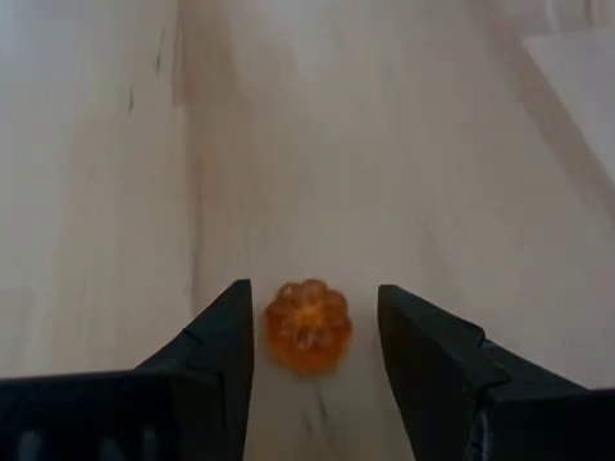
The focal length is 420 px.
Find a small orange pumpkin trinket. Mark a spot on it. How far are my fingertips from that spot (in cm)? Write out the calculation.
Where the fingertips would meet: pixel (339, 306), depth ≈ 11.0 cm
Small orange pumpkin trinket: pixel (308, 324), depth ≈ 10.8 cm
Forward = object depth - fingertip depth = 10.8 - 11.0 = -0.2 cm
Right of the fingertips ≈ -0.8 cm
Down from the fingertips ≈ 0.4 cm
Straight-line distance = √(forward² + right² + down²) = √((-0.2)² + (-0.8)² + 0.4²) = 0.9 cm
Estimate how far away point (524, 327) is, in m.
0.11
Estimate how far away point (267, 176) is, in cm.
14.0
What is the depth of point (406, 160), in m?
0.14
